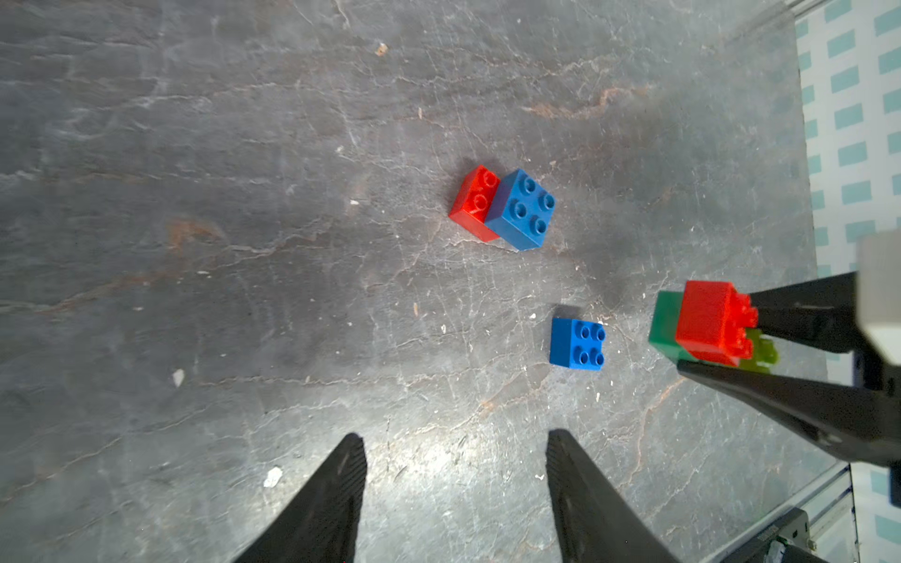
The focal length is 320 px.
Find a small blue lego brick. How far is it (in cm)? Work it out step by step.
Pixel: (521, 212)
Edge pixels: (496, 192), (547, 229)
Apparent size = sqrt((547 - 496)^2 + (229 - 192)^2) = 63 px
Real size ≈ 3.6 cm
Distance = focal length * real size / apparent size = 320 * 3.6 / 63 = 18.3 cm
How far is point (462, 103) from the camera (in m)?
0.212
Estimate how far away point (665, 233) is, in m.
0.310
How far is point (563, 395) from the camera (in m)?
0.234
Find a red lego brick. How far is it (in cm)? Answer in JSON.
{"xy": [718, 313], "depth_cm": 15.2}
